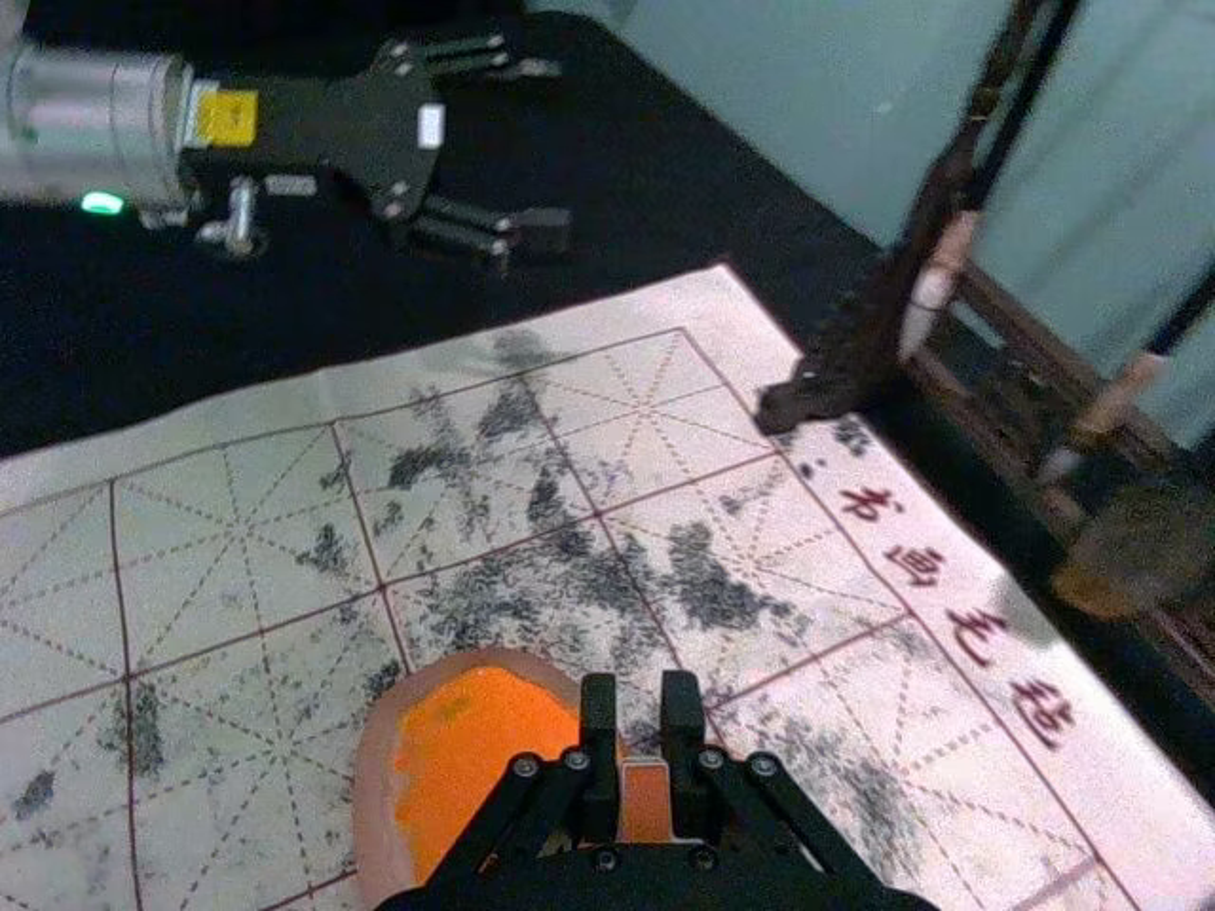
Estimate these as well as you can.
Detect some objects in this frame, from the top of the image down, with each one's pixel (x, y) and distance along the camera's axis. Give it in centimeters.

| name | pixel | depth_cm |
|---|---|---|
| calligraphy brush | [934, 285] | 29.3 |
| calligraphy brush | [1111, 407] | 23.4 |
| white calligraphy felt mat | [204, 608] | 30.2 |
| orange round dish | [429, 752] | 25.5 |

